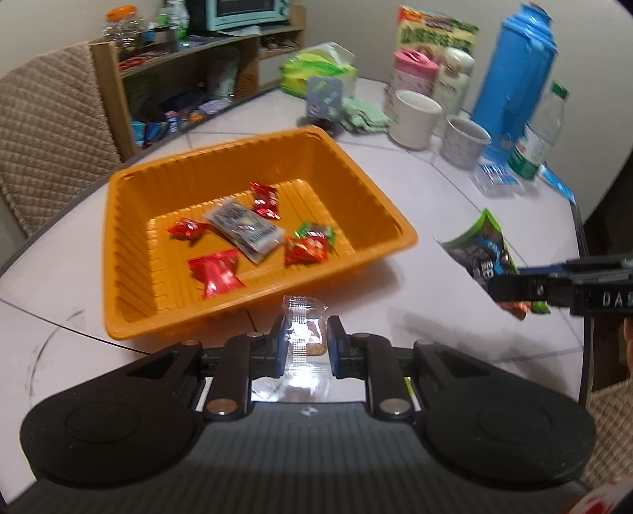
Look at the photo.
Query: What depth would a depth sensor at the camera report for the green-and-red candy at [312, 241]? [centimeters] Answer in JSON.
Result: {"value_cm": 30.2}
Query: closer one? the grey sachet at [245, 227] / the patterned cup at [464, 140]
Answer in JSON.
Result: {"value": "grey sachet"}
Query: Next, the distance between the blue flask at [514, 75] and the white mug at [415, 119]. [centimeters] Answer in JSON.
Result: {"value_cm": 22.4}
